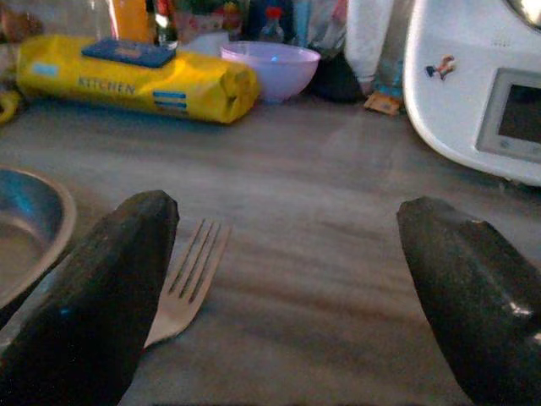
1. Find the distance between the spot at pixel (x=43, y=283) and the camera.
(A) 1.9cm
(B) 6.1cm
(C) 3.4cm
(B)
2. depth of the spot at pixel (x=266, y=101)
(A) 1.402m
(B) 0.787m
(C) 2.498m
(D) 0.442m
(D)
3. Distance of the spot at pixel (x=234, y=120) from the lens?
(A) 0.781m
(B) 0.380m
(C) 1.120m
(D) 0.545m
(B)
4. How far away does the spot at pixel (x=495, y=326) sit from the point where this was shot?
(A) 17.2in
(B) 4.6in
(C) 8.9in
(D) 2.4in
(D)
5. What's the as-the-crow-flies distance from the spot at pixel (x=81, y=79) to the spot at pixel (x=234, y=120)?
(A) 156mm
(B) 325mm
(A)
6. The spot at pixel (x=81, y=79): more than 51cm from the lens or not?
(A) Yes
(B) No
(B)
